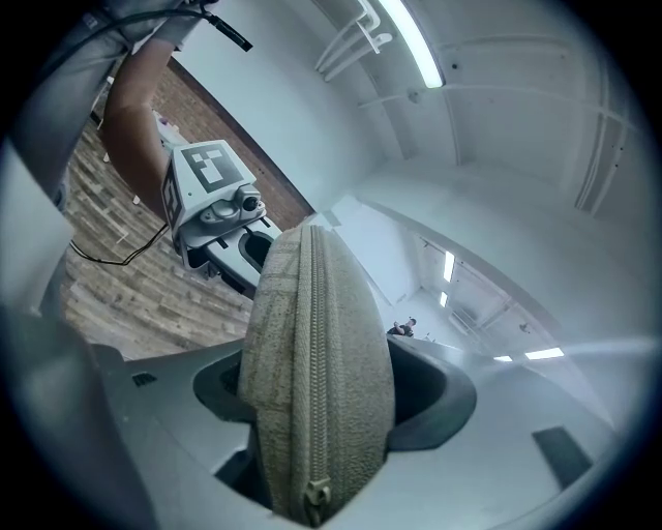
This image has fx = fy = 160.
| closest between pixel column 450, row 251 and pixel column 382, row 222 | pixel column 450, row 251 |
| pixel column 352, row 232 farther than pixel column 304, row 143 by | 129 centimetres |
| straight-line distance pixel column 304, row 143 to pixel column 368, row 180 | 144 centimetres |
